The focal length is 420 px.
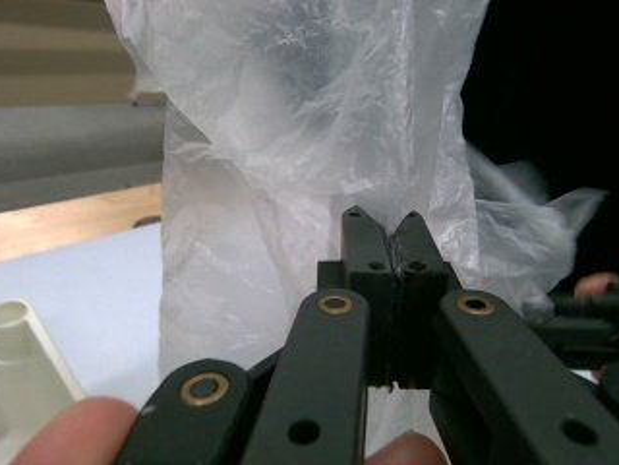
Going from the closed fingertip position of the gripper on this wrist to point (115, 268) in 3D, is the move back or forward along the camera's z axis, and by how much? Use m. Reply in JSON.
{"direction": "forward", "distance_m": 0.251}

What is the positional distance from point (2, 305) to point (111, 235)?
208 mm

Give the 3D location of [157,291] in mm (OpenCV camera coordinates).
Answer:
(-123, 48, 351)

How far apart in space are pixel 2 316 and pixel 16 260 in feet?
0.522

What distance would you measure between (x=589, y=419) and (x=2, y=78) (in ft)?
5.137

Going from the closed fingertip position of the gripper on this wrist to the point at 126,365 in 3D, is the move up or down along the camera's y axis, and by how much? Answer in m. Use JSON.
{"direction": "down", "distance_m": 0.088}

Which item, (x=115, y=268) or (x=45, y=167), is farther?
(x=45, y=167)

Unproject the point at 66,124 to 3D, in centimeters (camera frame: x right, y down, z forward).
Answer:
(-111.6, -49.6, 200.4)

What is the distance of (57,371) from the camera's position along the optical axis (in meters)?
0.193

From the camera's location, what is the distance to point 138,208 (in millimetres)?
463

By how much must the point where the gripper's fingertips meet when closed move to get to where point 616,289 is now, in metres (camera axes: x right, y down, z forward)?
(0.145, 0.028, 0.100)

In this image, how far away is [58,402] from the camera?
199 mm

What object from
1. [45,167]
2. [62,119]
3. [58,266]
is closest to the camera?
[58,266]

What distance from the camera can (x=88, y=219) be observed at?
17.01 inches

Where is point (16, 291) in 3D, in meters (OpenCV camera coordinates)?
(-0.215, 0.044, 0.322)

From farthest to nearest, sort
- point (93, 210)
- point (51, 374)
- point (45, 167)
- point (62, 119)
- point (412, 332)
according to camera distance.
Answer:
point (62, 119), point (45, 167), point (93, 210), point (51, 374), point (412, 332)

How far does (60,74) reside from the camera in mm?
1332

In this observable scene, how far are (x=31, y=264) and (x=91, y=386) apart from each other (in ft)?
0.434

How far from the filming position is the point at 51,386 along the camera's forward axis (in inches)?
7.98

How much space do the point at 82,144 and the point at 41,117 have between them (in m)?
0.314

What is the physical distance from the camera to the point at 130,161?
6.122 ft

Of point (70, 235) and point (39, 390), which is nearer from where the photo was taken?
point (39, 390)

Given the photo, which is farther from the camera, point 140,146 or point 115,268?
point 140,146

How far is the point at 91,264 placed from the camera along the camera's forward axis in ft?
1.183

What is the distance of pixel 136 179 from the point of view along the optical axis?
1.763m

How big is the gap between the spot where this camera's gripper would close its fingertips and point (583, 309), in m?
0.157

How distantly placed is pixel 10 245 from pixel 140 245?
110mm
